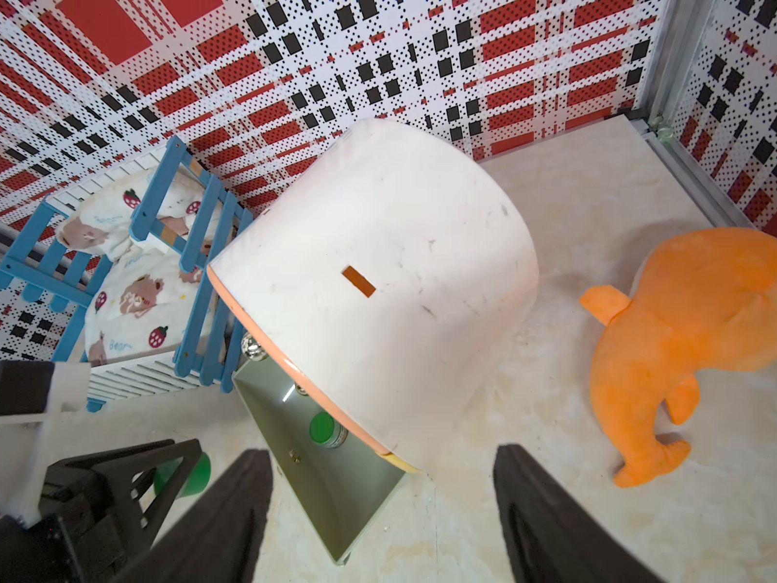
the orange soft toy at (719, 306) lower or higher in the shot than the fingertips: higher
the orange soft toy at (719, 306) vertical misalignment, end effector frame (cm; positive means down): 4.0
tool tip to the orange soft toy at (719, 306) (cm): 31.5
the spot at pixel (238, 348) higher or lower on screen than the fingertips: higher
